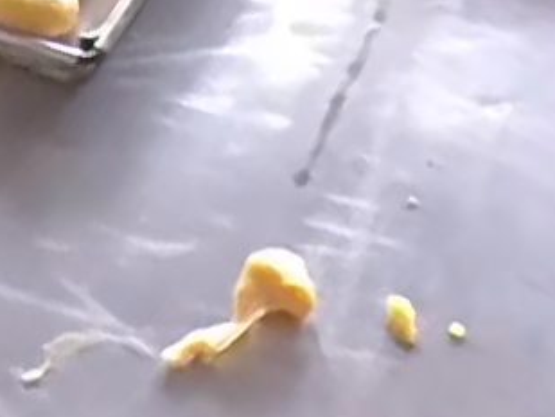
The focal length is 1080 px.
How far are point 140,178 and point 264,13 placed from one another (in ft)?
0.333

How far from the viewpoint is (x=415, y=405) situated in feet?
1.201

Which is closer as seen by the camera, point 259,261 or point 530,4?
point 259,261

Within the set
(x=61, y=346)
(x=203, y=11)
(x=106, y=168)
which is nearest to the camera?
(x=61, y=346)

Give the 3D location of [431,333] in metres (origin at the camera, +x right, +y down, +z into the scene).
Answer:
(0.053, 0.043, 0.381)

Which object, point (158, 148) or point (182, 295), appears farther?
point (158, 148)

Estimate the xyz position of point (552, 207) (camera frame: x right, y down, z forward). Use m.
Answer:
(0.103, -0.001, 0.418)

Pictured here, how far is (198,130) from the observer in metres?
0.434

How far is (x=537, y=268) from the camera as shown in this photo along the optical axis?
1.307 ft

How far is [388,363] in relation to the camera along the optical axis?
1.230 ft

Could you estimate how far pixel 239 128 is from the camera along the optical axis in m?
0.434

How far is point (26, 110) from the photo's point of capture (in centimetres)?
43.7

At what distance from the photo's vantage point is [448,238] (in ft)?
1.327

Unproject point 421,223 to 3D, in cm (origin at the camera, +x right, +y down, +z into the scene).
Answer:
(5.3, 0.5, 40.8)

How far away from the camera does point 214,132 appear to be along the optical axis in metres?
0.433

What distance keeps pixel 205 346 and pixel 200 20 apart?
16.2cm

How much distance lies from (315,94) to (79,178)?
102 millimetres

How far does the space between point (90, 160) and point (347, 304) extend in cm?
11.7

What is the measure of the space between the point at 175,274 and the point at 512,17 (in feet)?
0.629

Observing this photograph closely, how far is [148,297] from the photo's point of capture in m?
0.387

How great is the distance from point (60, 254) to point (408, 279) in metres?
0.127

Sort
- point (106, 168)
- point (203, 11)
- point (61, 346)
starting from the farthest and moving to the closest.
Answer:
point (203, 11), point (106, 168), point (61, 346)

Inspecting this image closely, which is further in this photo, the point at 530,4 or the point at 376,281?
the point at 530,4
